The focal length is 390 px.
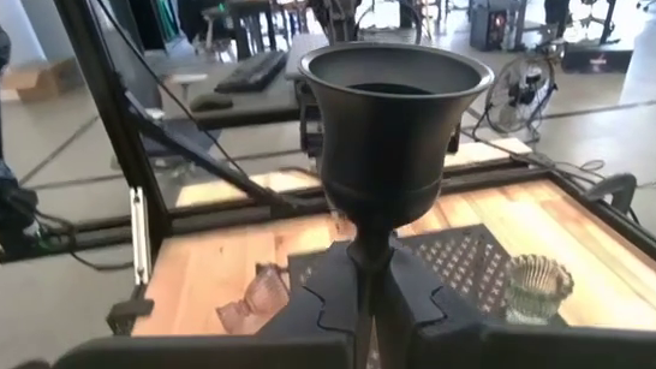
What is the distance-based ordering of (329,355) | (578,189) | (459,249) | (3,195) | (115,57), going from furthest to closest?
(578,189) > (3,195) > (115,57) > (459,249) > (329,355)

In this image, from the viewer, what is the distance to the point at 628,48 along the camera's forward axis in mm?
3606

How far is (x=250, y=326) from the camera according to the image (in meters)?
0.507

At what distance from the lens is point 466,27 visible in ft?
17.420

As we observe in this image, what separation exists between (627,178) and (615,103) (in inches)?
120.63

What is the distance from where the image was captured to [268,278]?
1.653ft

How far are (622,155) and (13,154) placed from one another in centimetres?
488.4

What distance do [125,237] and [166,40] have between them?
5124mm

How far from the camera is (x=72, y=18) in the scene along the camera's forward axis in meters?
0.501

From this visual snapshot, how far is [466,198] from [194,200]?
52.7 cm

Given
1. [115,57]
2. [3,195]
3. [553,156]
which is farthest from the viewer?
[553,156]

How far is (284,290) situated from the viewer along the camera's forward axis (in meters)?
0.505

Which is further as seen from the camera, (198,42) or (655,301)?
(198,42)

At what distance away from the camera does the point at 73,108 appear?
4627 mm

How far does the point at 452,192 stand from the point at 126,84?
0.577 meters

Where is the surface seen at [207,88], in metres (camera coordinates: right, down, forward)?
(-0.372, -0.296, 1.199)

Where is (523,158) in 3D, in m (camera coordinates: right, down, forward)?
(0.388, -0.052, 0.779)

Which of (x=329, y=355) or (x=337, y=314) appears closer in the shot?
(x=329, y=355)

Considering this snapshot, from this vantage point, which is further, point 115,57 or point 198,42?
point 198,42

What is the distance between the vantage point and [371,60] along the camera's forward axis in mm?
102

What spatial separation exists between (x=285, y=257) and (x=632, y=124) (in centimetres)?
314.2

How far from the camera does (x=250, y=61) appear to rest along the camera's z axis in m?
1.404

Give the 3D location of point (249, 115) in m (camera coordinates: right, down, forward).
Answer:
(-0.216, -0.188, 1.071)
